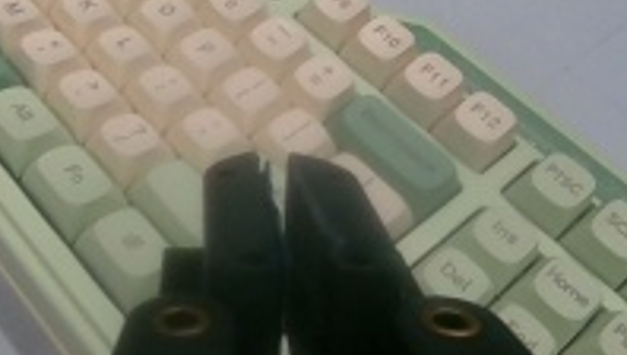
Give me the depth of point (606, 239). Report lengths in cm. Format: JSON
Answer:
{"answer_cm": 19}
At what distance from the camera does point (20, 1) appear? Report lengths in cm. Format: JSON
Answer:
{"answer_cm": 19}
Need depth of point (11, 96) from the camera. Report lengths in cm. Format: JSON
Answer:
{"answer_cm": 17}
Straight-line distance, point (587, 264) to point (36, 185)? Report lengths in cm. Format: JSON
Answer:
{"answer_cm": 14}
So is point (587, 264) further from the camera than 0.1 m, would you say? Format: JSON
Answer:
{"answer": true}
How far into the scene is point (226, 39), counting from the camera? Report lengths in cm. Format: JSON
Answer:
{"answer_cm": 20}
